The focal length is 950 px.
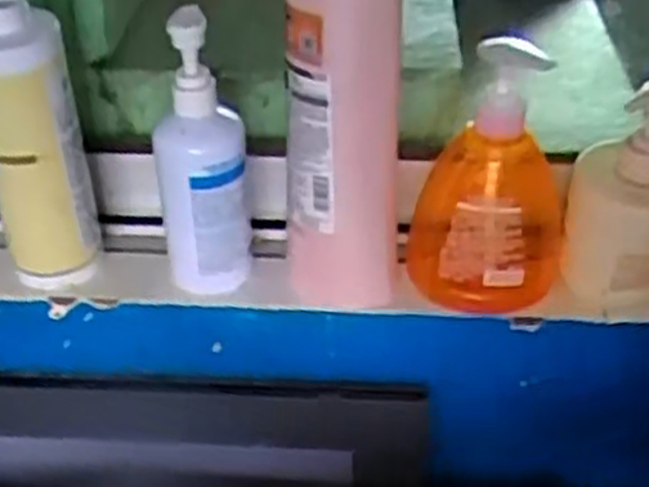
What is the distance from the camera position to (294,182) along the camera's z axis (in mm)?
589

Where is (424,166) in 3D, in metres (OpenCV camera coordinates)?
(0.070, -0.053, 0.667)

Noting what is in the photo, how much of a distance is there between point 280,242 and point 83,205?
0.143 m

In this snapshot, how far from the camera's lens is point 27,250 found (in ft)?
2.074

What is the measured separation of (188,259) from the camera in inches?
24.49

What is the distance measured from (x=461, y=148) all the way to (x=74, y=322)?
28.6 centimetres

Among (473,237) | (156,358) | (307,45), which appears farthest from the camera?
(156,358)

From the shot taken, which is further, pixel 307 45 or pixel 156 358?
pixel 156 358

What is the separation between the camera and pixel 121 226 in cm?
69.2

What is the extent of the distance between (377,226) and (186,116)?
0.520ft

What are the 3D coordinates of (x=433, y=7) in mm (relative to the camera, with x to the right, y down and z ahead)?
(84, -183, 745)

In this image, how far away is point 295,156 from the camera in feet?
1.890

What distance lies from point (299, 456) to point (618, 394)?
226 millimetres

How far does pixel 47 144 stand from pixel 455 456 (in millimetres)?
354

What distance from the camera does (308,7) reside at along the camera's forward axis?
0.519 metres

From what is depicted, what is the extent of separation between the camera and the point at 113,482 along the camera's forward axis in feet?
2.348

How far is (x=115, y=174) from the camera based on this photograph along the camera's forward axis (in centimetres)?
68.9

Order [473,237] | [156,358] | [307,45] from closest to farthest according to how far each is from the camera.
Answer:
[307,45] < [473,237] < [156,358]

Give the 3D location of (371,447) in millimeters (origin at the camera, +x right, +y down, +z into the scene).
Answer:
(33, 145, 675)

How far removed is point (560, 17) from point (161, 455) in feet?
2.798

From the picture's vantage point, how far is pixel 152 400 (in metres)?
0.660

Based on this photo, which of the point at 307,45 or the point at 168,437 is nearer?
the point at 307,45

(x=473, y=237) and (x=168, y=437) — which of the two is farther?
(x=168, y=437)
